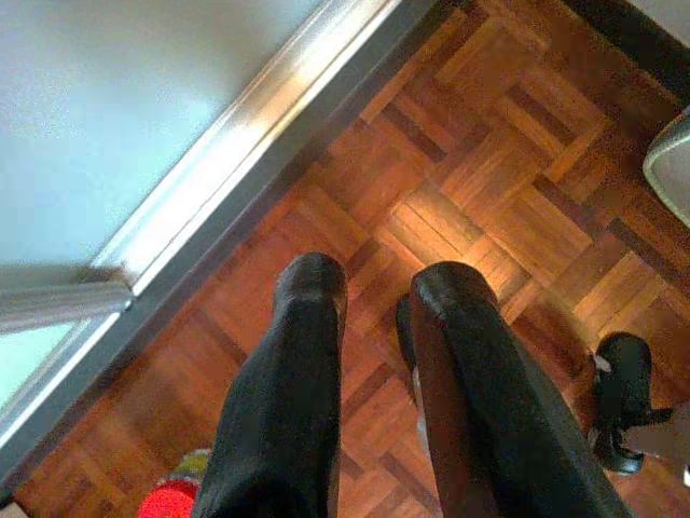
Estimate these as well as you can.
Operator: depth check: the spot at pixel [550, 154] beyond the spot at pixel [126, 202]? Format: JSON
Robot: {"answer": true}
Operator: depth check: the spot at pixel [204, 406] beyond the spot at pixel [664, 423]? Format: JSON
Robot: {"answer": true}
Operator: What distance is the spot at pixel [571, 63] from the camera at in meters? A rough figure will do. Format: JSON
Robot: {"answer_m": 0.67}
Operator: Estimate the distance between the camera and the spot at pixel [484, 132]. Report lengths in meters. A rough figure will do. Format: JSON
Robot: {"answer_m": 0.68}
Operator: Give me the direct distance from the spot at pixel [550, 154] to the spot at pixel [126, 202]. Report lengths in meters. A rough figure will do. Format: JSON
Robot: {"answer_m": 0.60}
Operator: For this image, is the spot at pixel [370, 203] less than 0.3m away from the camera? Format: JSON
Robot: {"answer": false}
Operator: Roughly how far is the spot at pixel [370, 203] from the spot at pixel [664, 423] in the actual scene in meters? A rough figure will do. Format: JSON
Robot: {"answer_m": 0.48}
